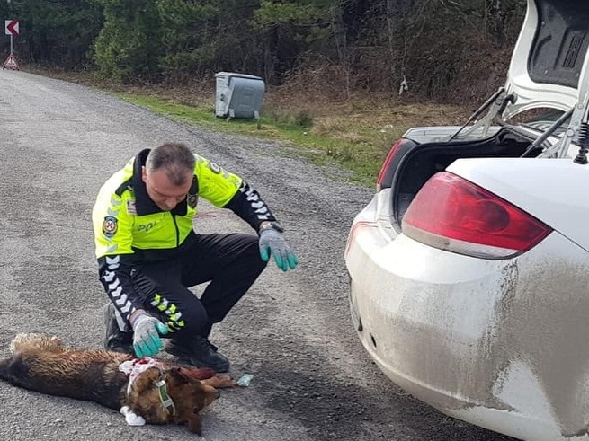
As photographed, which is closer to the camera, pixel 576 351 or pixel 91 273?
pixel 576 351

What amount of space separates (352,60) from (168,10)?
611cm

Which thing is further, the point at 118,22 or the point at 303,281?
the point at 118,22

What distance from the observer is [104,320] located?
4.07 m

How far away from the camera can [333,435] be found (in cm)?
323

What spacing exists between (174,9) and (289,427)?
23091mm

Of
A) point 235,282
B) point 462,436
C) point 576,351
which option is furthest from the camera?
point 235,282

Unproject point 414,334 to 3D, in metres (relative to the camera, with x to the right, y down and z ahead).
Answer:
(0.39, 0.37, 2.68)

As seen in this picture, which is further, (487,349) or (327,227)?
(327,227)

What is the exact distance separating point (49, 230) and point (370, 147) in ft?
23.1

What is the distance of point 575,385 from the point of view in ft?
8.32

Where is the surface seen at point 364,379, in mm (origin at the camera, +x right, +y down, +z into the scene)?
(324, 736, 3784)

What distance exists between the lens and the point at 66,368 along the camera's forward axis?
11.2 ft

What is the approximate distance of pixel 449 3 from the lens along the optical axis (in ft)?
69.9

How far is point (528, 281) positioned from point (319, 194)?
5.80m

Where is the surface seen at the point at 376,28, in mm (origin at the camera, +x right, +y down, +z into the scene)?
(2374, -5588, 23774)

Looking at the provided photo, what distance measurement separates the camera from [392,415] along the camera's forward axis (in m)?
3.45

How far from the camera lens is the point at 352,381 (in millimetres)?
3753

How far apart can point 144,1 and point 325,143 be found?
49.3ft

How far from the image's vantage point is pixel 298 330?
4349 millimetres

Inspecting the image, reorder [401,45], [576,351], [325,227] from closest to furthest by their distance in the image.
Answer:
[576,351], [325,227], [401,45]

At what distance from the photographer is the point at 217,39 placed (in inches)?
1034

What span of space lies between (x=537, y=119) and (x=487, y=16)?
57.8ft
